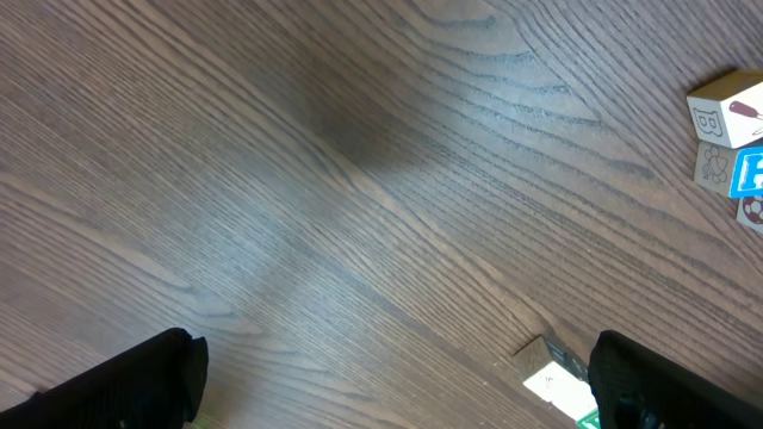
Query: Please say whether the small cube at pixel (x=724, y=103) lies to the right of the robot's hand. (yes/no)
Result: yes
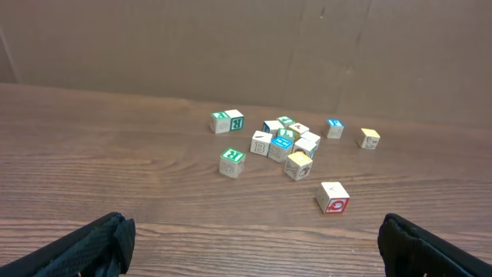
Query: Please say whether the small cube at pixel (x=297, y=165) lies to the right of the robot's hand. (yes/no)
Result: yes
